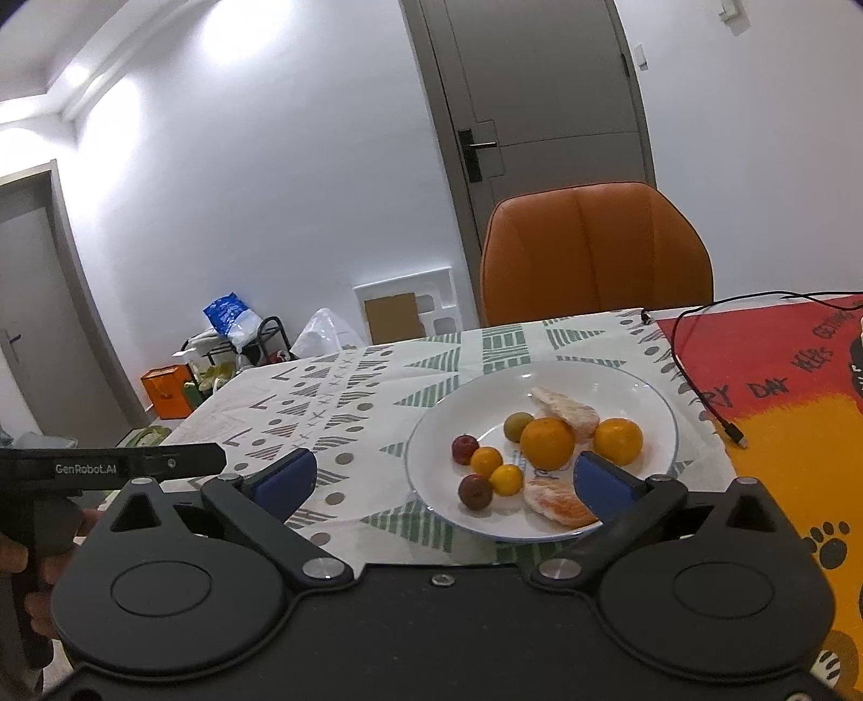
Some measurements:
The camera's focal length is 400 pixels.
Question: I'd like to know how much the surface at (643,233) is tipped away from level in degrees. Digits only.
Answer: 71

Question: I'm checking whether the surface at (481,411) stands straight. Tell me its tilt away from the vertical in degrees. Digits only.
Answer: 50

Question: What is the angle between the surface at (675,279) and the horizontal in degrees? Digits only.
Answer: 74

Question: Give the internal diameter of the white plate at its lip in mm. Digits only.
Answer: 193

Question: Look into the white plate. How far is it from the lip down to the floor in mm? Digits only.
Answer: 34

